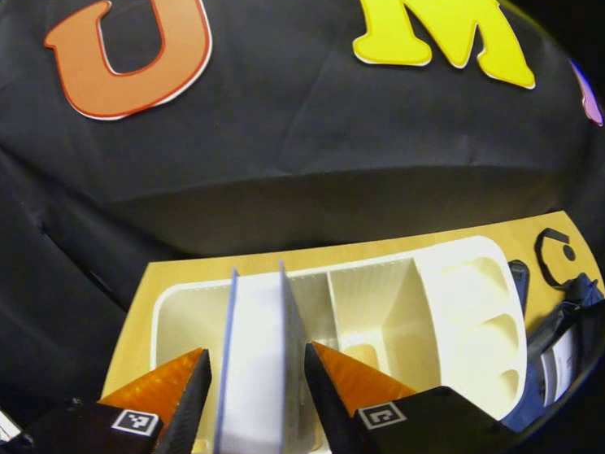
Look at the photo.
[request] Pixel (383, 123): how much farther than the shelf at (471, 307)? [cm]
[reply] 13.0
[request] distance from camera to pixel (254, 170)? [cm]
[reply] 34.5
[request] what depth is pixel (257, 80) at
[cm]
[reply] 26.4
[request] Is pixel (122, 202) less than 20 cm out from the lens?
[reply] no
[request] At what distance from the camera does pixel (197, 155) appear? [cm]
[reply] 32.2
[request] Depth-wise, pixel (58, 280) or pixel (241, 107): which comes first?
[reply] pixel (241, 107)
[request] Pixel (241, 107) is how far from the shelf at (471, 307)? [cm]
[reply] 34.9
